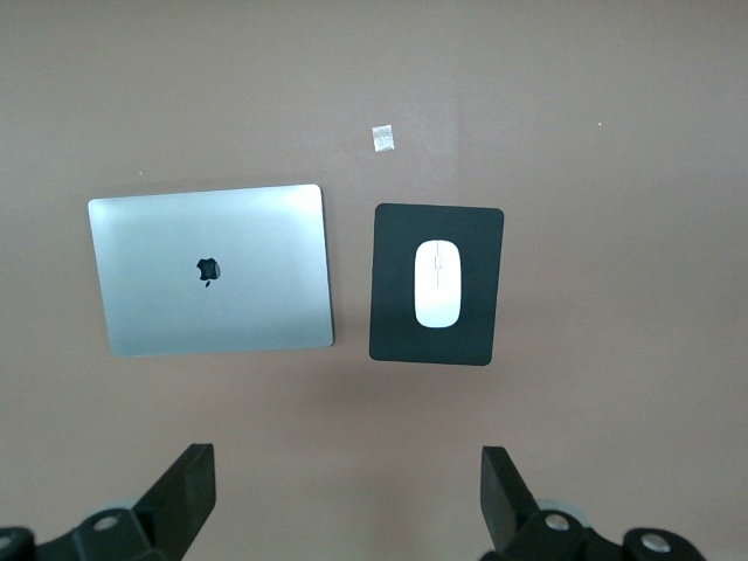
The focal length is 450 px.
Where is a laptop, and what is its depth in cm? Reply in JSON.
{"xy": [208, 271], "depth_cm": 58.8}
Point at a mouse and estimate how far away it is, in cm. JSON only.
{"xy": [437, 283], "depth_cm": 59.1}
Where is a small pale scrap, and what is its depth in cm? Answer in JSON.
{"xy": [382, 133], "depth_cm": 56.3}
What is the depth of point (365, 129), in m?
0.563
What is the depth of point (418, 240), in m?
0.583
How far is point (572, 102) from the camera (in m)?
0.549
